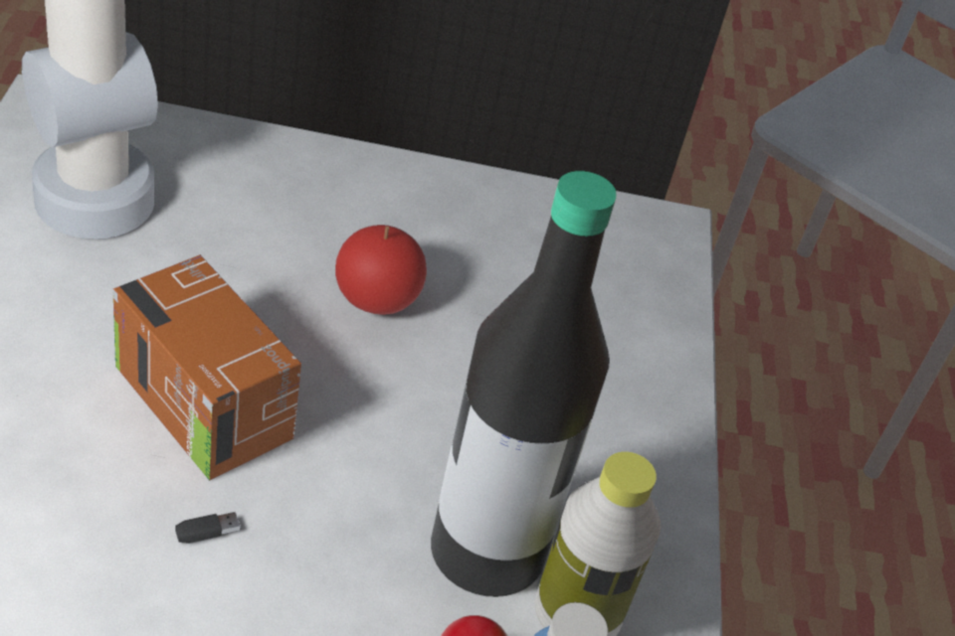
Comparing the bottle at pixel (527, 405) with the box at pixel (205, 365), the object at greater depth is the box.
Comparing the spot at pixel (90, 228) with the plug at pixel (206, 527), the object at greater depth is the spot at pixel (90, 228).
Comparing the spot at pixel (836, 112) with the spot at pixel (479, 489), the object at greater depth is the spot at pixel (836, 112).
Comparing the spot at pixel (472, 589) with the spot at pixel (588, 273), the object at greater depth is the spot at pixel (472, 589).
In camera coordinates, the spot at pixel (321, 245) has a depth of 107.3 cm.
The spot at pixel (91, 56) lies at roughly 94.4 cm from the camera.
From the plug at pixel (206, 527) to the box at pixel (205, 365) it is 10.1 cm.
